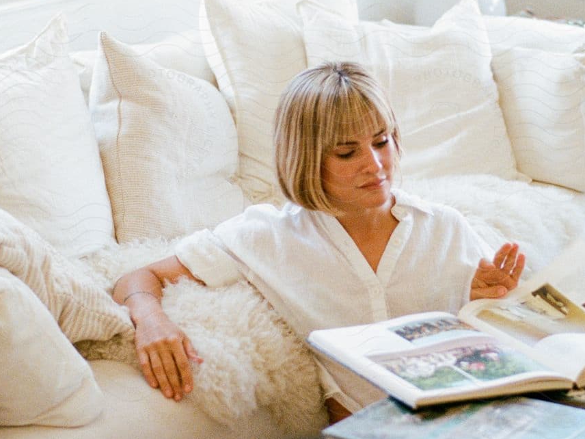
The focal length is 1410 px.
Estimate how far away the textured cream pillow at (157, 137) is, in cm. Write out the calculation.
Edges: (104, 34), (147, 238)
Real span ≈ 38.5 cm
Apparent span = √((147 − 104)² + (238 − 34)²) = 208 px
Depth = focal length × real span / apparent span = 1410 × 38.5 / 208 = 261.0 cm
